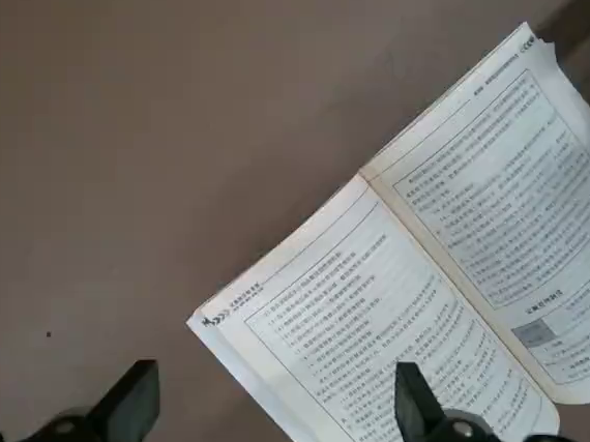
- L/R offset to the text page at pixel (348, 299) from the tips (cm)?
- 3.7 cm to the right.
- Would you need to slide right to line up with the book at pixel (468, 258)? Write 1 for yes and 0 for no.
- 1
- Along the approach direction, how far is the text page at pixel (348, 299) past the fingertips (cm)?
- 10.3 cm.
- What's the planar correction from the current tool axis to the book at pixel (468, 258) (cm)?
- 12.2 cm to the right; 2.1 cm up.
